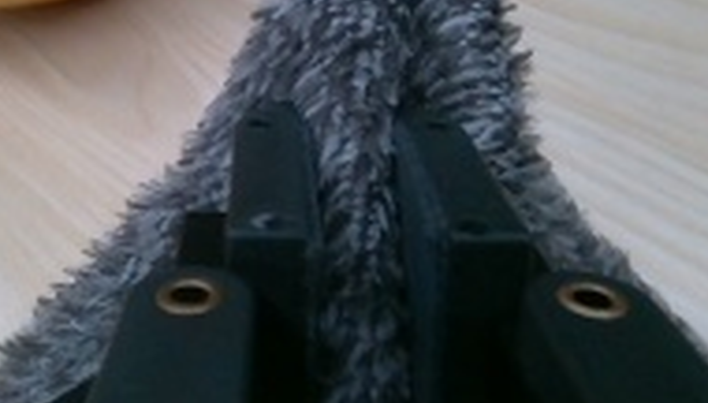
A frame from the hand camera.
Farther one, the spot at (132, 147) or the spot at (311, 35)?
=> The spot at (132, 147) is more distant.
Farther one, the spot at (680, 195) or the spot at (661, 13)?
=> The spot at (661, 13) is more distant.
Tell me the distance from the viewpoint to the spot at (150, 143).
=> Roughly 9.0 inches from the viewpoint.
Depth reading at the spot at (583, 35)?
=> Approximately 9.6 inches.
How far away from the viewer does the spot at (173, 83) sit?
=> Roughly 9.5 inches.
